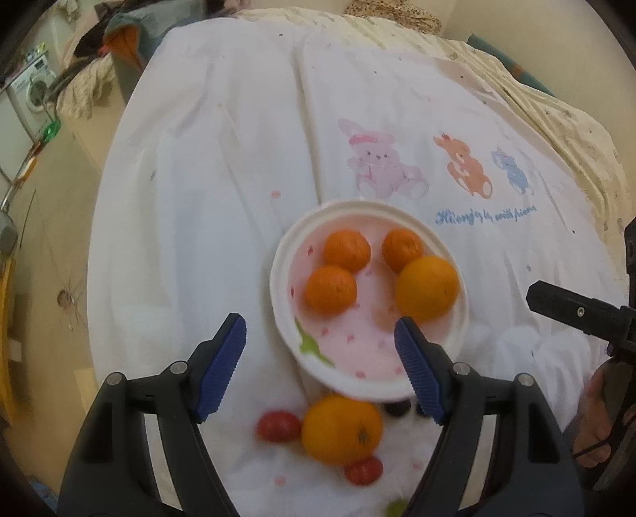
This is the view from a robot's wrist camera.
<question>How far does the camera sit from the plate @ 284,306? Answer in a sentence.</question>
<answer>The camera sees the plate @ 284,306 at a depth of 0.193 m.</answer>
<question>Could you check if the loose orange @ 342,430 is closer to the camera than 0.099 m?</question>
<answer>nope</answer>
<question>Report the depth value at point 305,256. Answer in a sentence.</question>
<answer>In camera coordinates, point 305,256 has a depth of 0.231 m.</answer>
